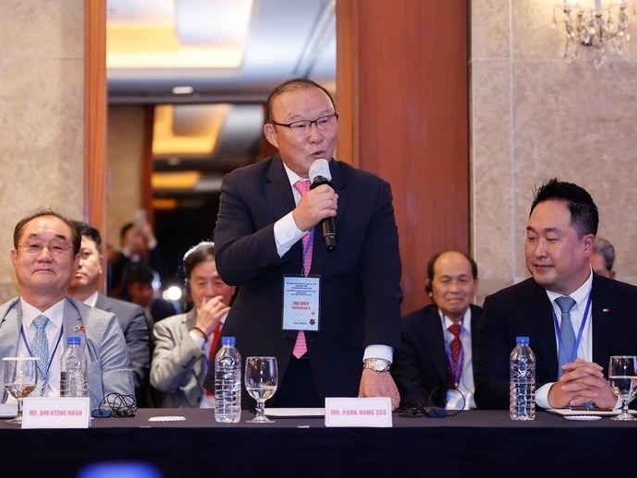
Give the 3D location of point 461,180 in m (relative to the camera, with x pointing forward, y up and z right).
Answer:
(8.64, 0.28, 0.68)

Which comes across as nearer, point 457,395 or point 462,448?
point 462,448

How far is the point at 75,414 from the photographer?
4116 mm

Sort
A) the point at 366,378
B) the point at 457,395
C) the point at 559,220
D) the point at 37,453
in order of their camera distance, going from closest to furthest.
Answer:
the point at 37,453 < the point at 366,378 < the point at 559,220 < the point at 457,395

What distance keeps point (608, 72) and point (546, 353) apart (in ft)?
10.6

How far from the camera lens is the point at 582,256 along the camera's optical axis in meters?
5.76

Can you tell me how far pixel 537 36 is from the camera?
28.2 ft

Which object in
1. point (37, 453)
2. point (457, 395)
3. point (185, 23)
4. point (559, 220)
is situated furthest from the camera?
point (185, 23)

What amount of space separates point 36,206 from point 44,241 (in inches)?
100

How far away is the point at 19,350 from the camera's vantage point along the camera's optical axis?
5753mm

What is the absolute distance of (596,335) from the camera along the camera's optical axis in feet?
18.6

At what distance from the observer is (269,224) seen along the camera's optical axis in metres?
5.18

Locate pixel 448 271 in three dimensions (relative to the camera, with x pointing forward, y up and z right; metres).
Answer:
(8.13, -0.15, 0.59)

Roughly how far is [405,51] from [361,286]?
354 centimetres

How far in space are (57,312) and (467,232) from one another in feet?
10.4

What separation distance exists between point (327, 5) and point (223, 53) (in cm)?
335

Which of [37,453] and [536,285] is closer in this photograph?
[37,453]

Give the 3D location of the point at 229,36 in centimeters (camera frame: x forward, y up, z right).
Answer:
(1519, 170, -75)

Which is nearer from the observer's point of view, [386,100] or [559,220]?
[559,220]

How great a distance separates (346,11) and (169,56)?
7755 millimetres

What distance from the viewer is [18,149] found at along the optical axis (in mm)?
8466

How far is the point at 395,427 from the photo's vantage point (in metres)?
4.08

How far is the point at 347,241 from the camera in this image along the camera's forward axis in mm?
5204
